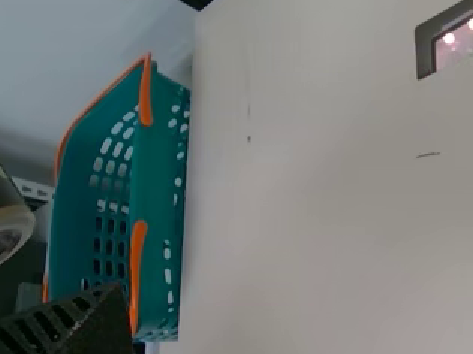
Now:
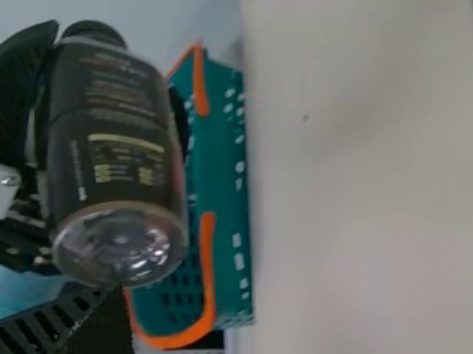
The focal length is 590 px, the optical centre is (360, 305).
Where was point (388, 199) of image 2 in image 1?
[321, 224]
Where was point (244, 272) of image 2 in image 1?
[173, 285]
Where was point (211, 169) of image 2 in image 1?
[148, 181]
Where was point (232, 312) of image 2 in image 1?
[155, 326]
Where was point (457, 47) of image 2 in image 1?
[397, 89]
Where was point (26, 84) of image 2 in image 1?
moved
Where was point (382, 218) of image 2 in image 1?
[314, 242]
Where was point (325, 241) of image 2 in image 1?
[256, 260]
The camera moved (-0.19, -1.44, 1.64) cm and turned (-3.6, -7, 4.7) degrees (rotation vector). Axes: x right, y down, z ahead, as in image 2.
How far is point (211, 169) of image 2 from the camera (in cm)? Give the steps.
In image 1: (148, 181)
Lens distortion: small
Without the rotation = (148, 181) rotated by (3.6, 7, -4.7) degrees = (213, 162)
Disparity in y = 162 - 169 = -7 px, too small to triangulate
Depth: about 70.5 cm
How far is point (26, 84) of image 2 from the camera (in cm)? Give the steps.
In image 1: it moved, so can't triangulate
Depth: about 30.2 cm
